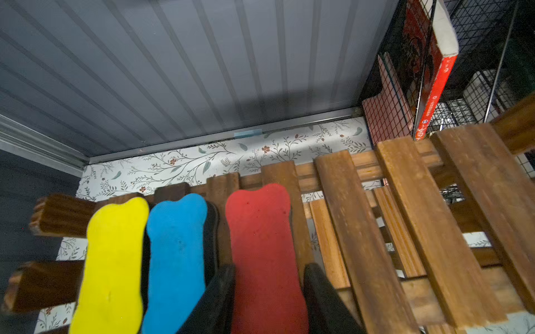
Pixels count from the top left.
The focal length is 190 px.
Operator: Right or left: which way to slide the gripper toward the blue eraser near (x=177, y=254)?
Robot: left
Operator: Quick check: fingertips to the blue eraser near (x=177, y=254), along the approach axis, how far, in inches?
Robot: 0.3 in
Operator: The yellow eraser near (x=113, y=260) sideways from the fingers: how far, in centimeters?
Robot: left: 8.7 cm
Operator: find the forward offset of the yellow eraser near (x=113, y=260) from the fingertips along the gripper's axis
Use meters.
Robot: 0.010 m
